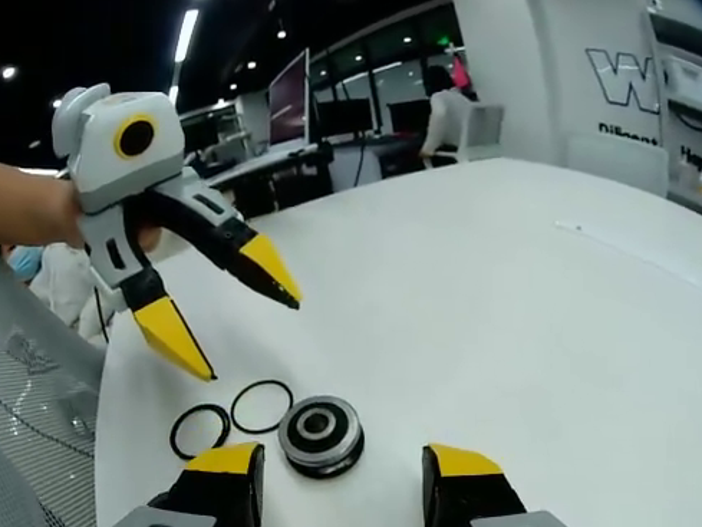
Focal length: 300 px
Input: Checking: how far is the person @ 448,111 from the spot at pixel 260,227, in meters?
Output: 1.589
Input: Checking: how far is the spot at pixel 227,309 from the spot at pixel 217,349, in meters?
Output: 0.062
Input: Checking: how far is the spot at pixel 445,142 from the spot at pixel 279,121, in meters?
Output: 1.288
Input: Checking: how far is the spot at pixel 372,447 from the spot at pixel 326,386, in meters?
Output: 0.054
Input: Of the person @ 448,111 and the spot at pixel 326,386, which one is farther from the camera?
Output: person @ 448,111
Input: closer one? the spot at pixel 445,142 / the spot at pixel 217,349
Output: spot at pixel 217,349
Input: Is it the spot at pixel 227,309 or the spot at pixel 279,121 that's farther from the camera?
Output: spot at pixel 279,121
